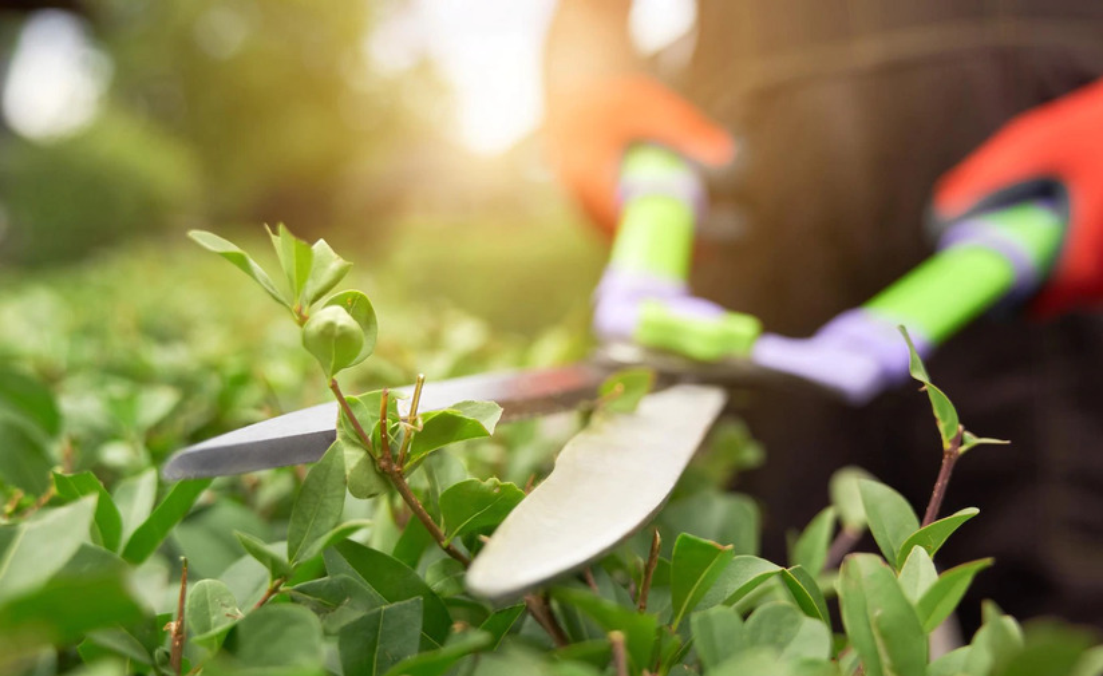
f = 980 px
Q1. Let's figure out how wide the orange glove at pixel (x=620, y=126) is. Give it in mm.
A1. 106 mm

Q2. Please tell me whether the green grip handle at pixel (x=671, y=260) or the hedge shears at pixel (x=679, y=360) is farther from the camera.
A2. The green grip handle

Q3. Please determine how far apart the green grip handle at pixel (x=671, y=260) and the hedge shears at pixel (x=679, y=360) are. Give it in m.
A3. 0.107 m

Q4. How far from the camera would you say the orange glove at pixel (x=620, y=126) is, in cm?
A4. 62.0 cm

